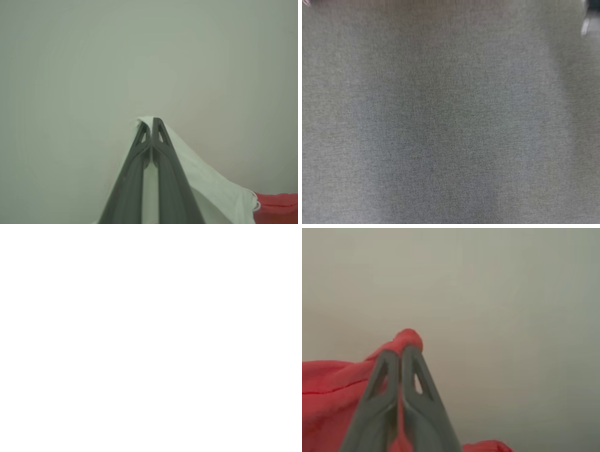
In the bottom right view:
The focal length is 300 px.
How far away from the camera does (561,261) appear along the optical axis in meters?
0.30

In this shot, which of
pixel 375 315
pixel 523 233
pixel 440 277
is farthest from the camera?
pixel 375 315

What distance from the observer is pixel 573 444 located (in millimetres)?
392

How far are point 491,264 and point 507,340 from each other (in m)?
0.09

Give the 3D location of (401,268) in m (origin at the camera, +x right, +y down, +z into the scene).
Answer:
(-0.055, -0.079, 0.330)

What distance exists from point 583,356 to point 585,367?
0.043 ft

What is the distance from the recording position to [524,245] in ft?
0.99

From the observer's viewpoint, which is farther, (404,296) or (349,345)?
(349,345)

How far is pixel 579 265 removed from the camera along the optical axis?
0.985 feet

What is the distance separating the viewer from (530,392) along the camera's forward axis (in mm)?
370

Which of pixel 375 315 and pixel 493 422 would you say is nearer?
pixel 375 315

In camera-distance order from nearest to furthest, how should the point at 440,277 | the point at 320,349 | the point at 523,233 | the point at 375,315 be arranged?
the point at 523,233 → the point at 440,277 → the point at 375,315 → the point at 320,349

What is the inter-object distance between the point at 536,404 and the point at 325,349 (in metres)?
0.29

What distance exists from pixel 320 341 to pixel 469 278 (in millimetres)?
221

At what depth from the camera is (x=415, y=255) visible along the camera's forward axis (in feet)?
1.05

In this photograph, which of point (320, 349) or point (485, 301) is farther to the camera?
point (320, 349)

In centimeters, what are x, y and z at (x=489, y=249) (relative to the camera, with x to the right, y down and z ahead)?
(3.7, -9.0, 30.7)

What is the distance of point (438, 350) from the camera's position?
0.37m

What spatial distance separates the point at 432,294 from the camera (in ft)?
1.10

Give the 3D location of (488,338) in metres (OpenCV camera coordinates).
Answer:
(0.042, -0.002, 0.349)

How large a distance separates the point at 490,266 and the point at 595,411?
21.0 centimetres

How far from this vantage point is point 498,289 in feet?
1.06

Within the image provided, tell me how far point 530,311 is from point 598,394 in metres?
0.13
